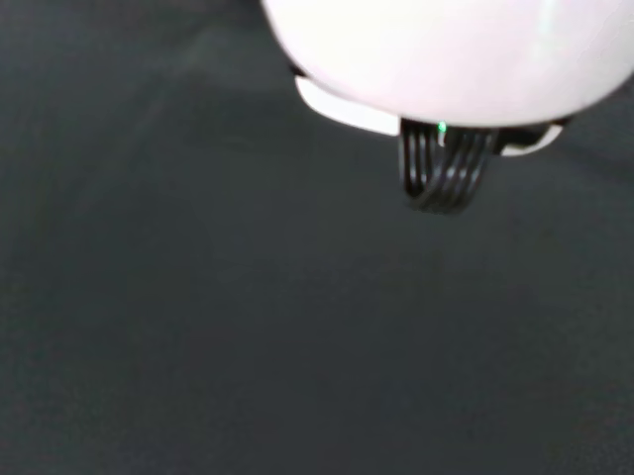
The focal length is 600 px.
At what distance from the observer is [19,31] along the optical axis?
1.672 ft

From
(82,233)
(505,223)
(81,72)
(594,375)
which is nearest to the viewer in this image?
(594,375)

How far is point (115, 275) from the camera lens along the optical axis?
1.281 ft

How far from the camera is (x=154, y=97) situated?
458 millimetres

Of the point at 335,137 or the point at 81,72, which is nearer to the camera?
the point at 335,137

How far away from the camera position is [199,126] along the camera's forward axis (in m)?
0.44

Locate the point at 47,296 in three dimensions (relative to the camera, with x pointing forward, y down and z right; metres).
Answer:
(0.387, 0.037, -0.173)

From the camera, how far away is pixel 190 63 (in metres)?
0.47

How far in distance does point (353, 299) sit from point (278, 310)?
4.5 centimetres

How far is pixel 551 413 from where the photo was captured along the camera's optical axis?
0.31 meters

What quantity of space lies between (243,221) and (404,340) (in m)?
0.13

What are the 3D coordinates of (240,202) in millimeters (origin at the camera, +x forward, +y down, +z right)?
(404, -24, -53)

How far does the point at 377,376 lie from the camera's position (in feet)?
1.09

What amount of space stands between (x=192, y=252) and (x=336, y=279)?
0.10 meters

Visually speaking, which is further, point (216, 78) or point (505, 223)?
point (216, 78)

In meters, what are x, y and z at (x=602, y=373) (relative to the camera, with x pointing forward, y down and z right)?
(0.314, 0.070, 0.145)

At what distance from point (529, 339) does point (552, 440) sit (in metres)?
0.05

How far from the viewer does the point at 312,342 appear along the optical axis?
1.142 feet

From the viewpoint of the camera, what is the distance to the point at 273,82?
1.460 ft

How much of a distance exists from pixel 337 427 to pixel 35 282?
218mm

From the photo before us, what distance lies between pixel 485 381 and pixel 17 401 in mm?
267

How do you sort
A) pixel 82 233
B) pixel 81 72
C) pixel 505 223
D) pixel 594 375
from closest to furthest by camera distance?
pixel 594 375, pixel 505 223, pixel 82 233, pixel 81 72
